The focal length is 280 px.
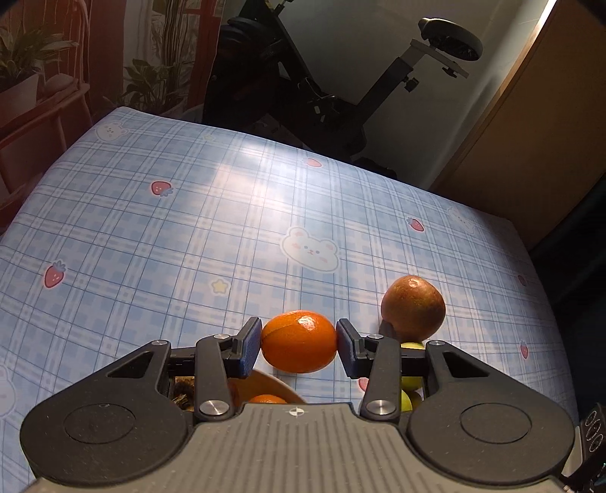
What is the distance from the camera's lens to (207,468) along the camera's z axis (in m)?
0.041

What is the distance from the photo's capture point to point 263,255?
0.932ft

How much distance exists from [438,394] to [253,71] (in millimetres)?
1112

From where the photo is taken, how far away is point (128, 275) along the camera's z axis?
22.8 cm

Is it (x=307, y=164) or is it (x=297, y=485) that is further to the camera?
(x=307, y=164)

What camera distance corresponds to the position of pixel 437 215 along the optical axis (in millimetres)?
429

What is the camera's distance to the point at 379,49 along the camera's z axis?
862 millimetres

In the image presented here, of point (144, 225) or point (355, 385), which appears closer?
point (355, 385)

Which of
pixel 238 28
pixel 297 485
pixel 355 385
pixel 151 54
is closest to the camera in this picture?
pixel 297 485

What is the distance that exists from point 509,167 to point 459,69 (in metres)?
0.379

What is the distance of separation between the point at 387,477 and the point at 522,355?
431 mm

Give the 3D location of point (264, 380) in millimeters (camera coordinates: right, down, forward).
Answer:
(-24, 88, 189)

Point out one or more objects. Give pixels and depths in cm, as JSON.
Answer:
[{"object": "small mandarin", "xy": [299, 341], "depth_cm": 13.5}]

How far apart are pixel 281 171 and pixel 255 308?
0.204m

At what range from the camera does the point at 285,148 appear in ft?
1.355

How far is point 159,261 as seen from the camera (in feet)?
0.808

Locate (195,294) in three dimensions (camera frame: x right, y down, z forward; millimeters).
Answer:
(-91, 32, 240)

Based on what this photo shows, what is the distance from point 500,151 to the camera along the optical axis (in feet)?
1.508
